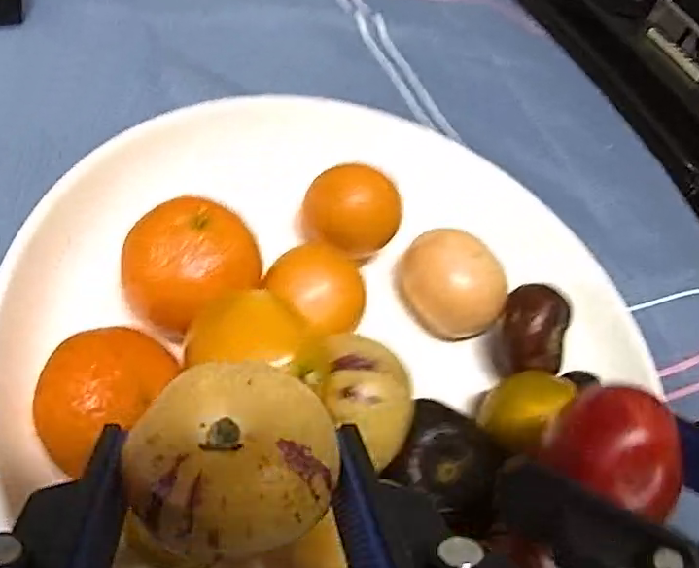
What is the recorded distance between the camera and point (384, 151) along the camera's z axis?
0.261 m

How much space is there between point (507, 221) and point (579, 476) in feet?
0.517

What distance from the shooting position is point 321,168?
249 millimetres

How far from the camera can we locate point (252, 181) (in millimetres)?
234

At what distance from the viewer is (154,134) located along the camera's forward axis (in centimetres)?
20.4

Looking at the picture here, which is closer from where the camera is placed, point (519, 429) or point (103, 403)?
point (103, 403)

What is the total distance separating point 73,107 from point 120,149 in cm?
7.6

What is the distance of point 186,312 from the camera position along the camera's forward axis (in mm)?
173

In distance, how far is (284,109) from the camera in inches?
9.49

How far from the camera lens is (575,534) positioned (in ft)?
0.372

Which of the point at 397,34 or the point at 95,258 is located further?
the point at 397,34

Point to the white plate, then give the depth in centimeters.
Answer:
(73, 243), 17.4 centimeters

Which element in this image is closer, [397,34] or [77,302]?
[77,302]

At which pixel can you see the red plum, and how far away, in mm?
(612, 452), 126 mm

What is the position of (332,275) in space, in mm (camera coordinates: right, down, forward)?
(-5, -3, 192)

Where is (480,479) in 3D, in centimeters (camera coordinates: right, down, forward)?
(4.3, 6.0, 17.8)

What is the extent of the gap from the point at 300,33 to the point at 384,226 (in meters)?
0.165

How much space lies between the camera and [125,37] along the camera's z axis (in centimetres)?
28.3

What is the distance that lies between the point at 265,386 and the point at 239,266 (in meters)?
0.077
